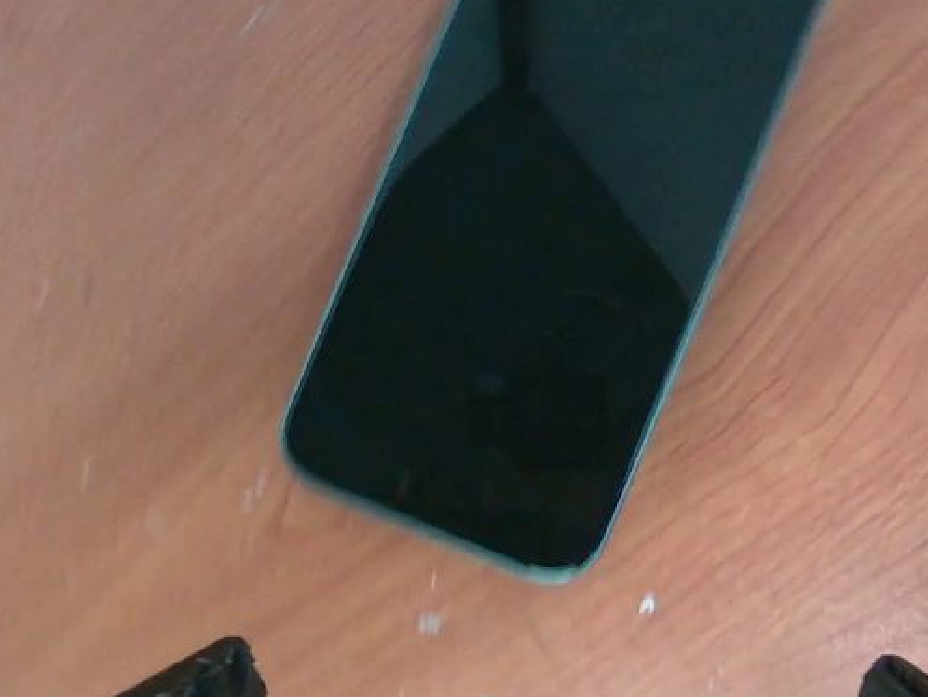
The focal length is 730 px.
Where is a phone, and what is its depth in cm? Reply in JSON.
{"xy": [535, 258], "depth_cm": 15.0}
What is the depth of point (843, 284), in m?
0.159
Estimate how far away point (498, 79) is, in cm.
15.0
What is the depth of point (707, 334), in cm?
16.0
